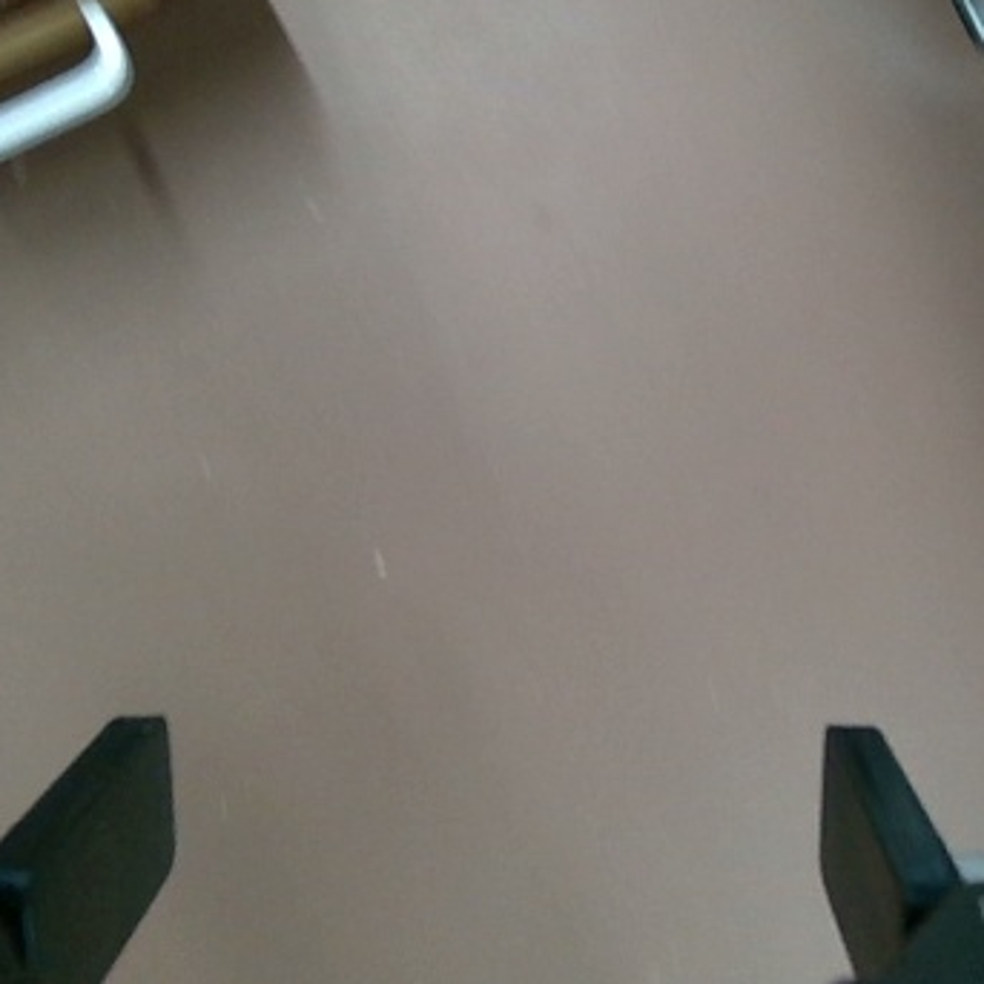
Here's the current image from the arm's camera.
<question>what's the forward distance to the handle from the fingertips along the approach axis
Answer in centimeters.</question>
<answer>Approximately 27.3 cm</answer>
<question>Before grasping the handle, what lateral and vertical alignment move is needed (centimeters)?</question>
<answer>Left: 17.7 cm and up: 12.6 cm</answer>
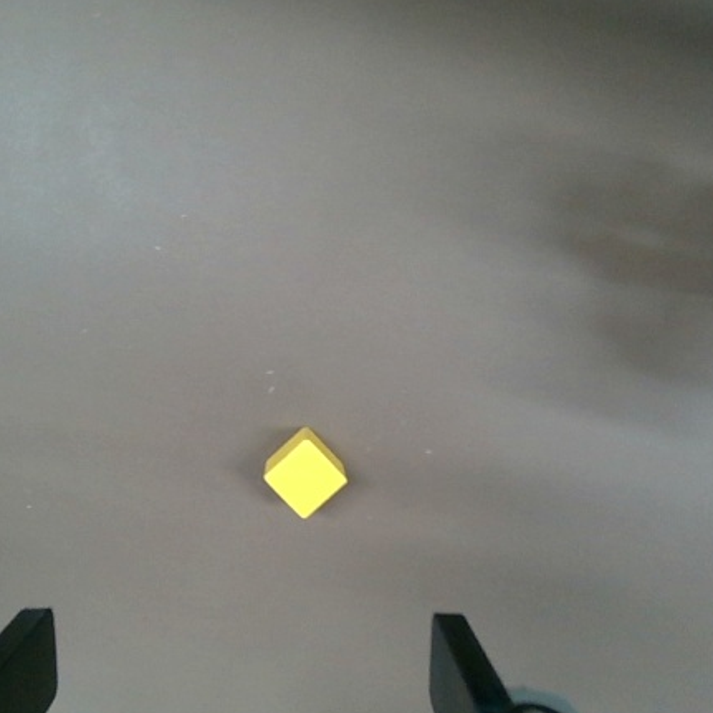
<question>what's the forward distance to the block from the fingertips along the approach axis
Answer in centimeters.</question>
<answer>Approximately 35.0 cm</answer>
